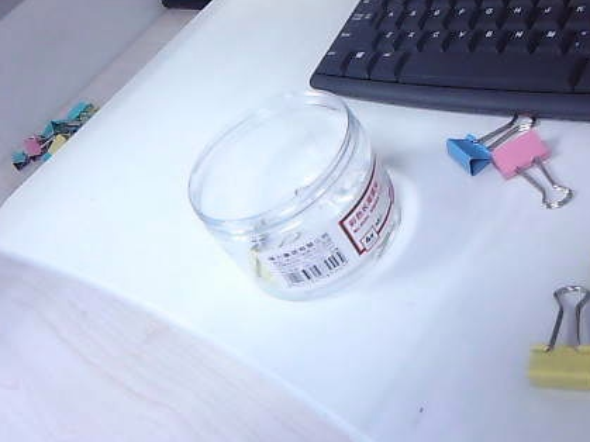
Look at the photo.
- Find the distance between the point at [578, 69] and the camera. Answer in a sentence.
- From the lens, the point at [578, 69] is about 33.1 cm away.
- Find the distance between the point at [579, 294] and the camera. Answer in a sentence.
- From the lens, the point at [579, 294] is about 27.3 cm away.
- Find the distance between the point at [75, 320] and the camera. Answer in a sentence.
- From the lens, the point at [75, 320] is about 53.2 cm away.
- Find the distance between the point at [532, 223] and the camera. Answer in a sentence.
- From the lens, the point at [532, 223] is about 31.0 cm away.
